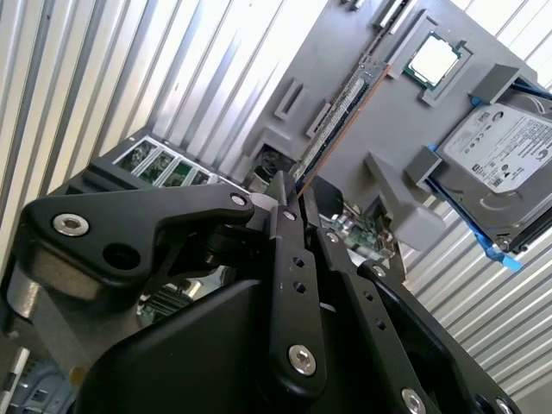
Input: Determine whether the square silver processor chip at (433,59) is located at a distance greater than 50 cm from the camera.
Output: no
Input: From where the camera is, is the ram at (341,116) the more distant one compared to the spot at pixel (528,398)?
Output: no
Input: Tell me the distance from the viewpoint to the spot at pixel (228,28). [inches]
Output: Somewhere near 12.3 in.
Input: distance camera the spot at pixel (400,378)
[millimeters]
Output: The camera is 68 mm from the spot at pixel (400,378).
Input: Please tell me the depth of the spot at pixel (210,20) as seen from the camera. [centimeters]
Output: I'd estimate 31.0 cm.
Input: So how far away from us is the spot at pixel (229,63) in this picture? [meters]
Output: 0.326 m.
